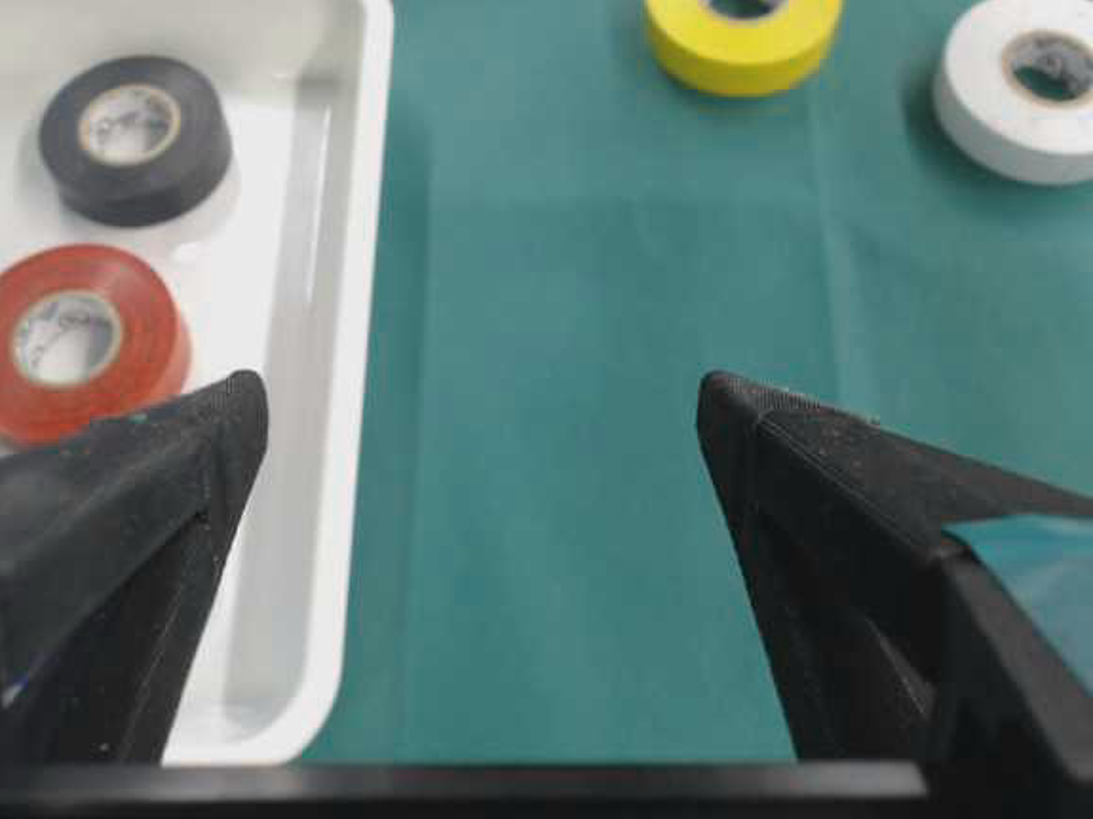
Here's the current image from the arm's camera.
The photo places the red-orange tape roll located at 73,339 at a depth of 42.4 cm.
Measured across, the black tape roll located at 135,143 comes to 6.4 cm.
